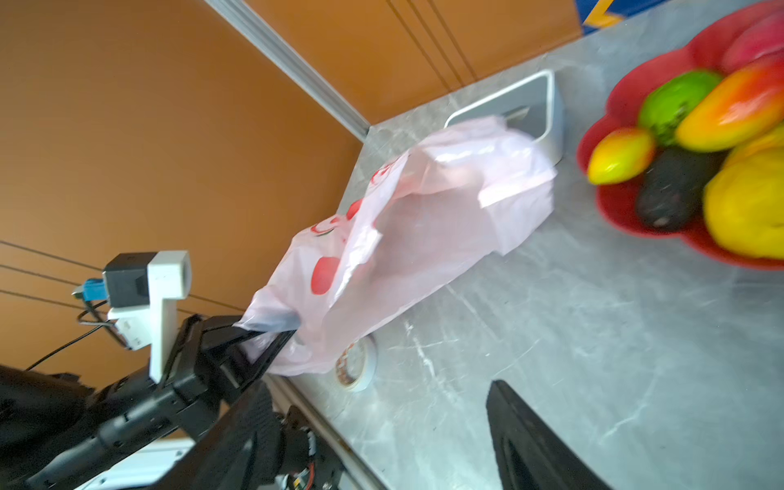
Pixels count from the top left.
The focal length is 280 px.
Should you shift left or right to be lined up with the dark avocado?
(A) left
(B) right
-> B
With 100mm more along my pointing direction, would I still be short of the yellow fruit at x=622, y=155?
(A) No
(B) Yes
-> B
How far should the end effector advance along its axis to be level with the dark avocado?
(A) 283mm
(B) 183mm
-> B
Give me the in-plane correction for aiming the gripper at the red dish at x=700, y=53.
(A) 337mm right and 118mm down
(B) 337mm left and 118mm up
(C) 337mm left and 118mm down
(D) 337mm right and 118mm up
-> D
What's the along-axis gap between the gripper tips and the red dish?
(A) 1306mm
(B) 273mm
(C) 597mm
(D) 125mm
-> B
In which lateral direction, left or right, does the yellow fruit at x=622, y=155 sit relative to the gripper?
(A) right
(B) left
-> A
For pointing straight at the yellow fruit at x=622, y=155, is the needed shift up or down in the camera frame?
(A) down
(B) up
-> B
